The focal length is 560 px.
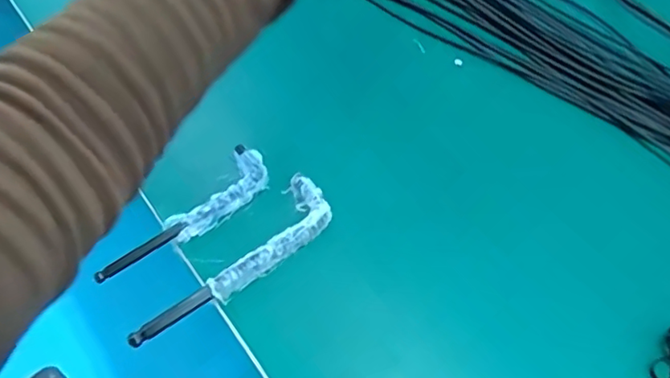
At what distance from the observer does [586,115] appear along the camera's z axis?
0.511 m

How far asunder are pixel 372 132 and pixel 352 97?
0.122 ft

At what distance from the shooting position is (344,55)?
1.686ft

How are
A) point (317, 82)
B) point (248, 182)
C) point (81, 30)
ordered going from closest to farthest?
point (81, 30), point (248, 182), point (317, 82)

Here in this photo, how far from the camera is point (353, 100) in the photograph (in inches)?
20.43

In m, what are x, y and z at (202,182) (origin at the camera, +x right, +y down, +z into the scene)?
(-0.112, -0.006, 0.474)

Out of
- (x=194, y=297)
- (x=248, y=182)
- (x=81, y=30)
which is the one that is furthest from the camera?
(x=248, y=182)

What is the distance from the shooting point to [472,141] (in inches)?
20.92

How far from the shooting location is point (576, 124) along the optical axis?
1.678 ft

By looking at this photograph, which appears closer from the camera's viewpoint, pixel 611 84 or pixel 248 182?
pixel 248 182

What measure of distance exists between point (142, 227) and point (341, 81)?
0.215 meters

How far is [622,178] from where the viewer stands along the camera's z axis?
0.494 m

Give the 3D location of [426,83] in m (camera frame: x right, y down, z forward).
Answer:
(0.087, -0.099, 0.531)

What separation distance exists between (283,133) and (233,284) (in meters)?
0.148

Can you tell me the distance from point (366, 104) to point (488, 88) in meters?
0.116

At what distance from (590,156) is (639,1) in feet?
0.697

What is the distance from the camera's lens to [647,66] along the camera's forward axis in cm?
51.2

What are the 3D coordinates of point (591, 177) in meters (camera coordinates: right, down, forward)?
(0.230, -0.010, 0.505)

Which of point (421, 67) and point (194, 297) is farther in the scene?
point (421, 67)

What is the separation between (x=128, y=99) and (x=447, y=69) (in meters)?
0.337

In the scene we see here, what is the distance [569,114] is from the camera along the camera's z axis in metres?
0.514

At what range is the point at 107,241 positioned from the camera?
43.1 cm

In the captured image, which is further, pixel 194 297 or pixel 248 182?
pixel 248 182
